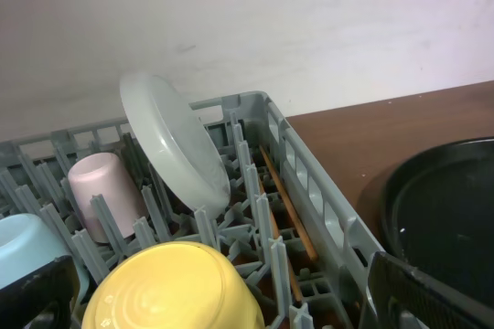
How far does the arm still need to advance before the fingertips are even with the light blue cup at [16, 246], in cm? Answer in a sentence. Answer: Depth-wise, along the approach, the light blue cup at [16, 246] lies in front of the fingers by 10.4 cm.
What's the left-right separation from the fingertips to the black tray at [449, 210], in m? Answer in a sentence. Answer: Lining my fingers up with the black tray at [449, 210] takes a sideways move of 0.244 m to the right.
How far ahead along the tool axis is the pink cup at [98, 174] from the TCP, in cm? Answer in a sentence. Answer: Depth-wise, along the approach, the pink cup at [98, 174] lies in front of the fingers by 19.6 cm.
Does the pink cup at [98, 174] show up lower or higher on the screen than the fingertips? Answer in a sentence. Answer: The pink cup at [98, 174] is higher in the picture.
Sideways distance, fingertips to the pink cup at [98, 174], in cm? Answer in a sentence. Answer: Relative to the jaws, the side-to-side position of the pink cup at [98, 174] is 12.9 cm to the left.
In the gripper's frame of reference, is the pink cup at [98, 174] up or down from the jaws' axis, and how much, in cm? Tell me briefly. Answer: Go 6.9 cm down.
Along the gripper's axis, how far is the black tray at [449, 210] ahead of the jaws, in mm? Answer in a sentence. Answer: Counting only the direction the gripper points, the black tray at [449, 210] is ahead of the jaw tips by 195 mm.
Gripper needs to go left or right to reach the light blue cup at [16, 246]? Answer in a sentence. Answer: Horizontally, the light blue cup at [16, 246] is offset from the gripper to the left.
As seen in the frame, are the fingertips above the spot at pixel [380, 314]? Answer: Yes.
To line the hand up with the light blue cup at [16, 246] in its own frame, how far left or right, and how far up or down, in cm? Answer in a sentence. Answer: It's 15.9 cm to the left and 8.3 cm down in the gripper's frame.
